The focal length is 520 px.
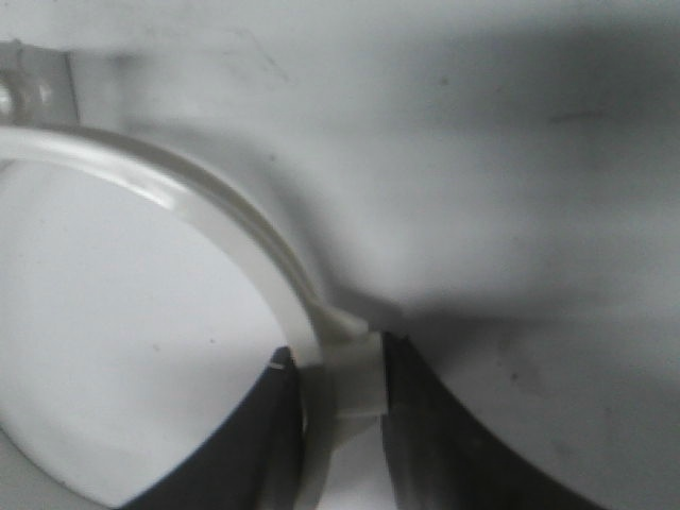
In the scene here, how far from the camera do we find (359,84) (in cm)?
11.9

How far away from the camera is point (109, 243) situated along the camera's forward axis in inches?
5.57

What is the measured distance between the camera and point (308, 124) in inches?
4.83

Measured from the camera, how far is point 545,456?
4.92 inches

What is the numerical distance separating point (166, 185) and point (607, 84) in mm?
92

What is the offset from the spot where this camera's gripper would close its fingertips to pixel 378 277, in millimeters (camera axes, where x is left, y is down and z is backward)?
(-7, -23, -9)

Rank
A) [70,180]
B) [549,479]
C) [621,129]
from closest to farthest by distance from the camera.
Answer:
[549,479] < [621,129] < [70,180]

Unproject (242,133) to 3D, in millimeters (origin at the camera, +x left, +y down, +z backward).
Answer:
(23, -26, -127)

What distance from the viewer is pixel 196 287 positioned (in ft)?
0.454

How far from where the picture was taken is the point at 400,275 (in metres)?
0.125

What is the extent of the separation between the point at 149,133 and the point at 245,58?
31 mm

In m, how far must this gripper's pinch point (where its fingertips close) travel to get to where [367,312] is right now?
0.019

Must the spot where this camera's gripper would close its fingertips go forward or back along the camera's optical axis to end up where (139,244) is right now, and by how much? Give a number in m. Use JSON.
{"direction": "forward", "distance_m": 0.023}

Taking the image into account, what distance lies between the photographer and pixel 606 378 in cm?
11.8

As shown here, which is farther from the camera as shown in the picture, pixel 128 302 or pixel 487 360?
pixel 128 302

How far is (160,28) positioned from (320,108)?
0.142 ft

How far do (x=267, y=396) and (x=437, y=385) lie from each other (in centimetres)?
3.0

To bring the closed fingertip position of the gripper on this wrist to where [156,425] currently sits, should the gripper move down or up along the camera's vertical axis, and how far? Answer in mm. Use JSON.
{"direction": "down", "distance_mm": 20}

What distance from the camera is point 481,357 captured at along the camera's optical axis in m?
0.124

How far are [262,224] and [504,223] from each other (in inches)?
2.14

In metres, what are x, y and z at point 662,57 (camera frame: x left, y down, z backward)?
(-0.064, -0.037, -0.104)

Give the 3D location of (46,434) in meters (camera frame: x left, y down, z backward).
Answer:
(0.086, 0.057, -0.157)

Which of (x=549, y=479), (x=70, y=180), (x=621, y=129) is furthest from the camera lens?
(x=70, y=180)

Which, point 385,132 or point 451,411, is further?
point 385,132

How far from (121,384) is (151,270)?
36 mm

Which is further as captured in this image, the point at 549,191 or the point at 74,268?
the point at 74,268

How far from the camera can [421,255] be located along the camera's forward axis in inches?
4.83
